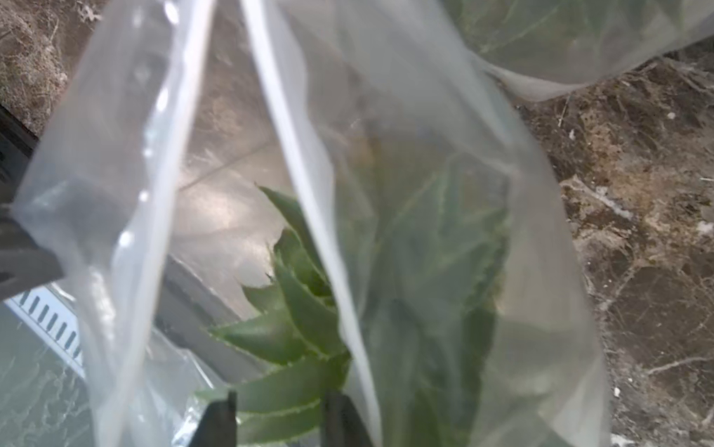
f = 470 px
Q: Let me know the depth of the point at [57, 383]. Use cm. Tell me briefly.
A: It's about 38.8 cm away.
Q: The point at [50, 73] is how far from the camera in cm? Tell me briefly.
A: The point at [50, 73] sits about 34.7 cm away.
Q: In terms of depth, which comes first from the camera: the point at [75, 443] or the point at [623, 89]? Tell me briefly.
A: I'd say the point at [623, 89].
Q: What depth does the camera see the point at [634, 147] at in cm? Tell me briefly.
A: I'd say 33.4 cm.
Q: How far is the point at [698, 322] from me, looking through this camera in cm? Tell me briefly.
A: That's 35.1 cm.
